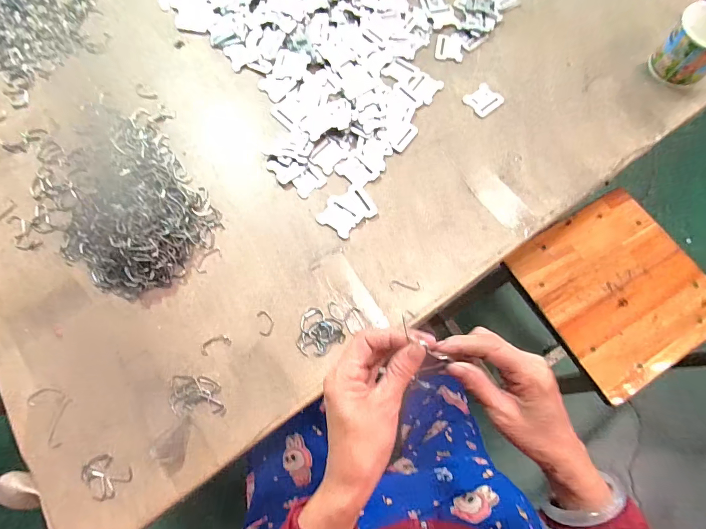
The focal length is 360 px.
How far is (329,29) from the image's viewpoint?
0.578 metres

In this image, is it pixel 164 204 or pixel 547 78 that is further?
pixel 547 78

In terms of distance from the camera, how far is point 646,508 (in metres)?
1.111

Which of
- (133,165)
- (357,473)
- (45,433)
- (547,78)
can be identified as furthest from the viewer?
(547,78)

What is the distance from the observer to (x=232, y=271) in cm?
46.4

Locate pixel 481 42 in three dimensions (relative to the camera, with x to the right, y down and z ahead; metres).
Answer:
(0.214, -0.368, 0.594)

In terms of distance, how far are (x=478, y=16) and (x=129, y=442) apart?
0.793 meters

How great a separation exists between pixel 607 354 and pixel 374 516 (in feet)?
1.478

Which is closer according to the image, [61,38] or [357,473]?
[357,473]

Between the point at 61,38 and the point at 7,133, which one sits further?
the point at 61,38

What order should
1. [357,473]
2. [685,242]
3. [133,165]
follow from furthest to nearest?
[685,242]
[133,165]
[357,473]

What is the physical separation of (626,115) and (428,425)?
0.592 meters

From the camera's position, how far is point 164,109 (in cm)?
54.8

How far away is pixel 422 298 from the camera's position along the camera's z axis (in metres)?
0.454

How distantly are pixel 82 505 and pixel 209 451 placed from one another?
0.135m

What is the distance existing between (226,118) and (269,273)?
25.9 centimetres

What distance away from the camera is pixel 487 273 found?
0.466 meters

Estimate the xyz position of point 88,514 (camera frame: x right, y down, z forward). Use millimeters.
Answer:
(-276, 261, 373)

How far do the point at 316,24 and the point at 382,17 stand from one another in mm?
110

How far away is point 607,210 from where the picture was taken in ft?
2.220

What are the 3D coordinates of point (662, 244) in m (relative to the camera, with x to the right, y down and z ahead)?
(0.560, -0.036, 0.649)

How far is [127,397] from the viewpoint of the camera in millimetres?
413

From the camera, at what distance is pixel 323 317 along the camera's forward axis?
0.443m
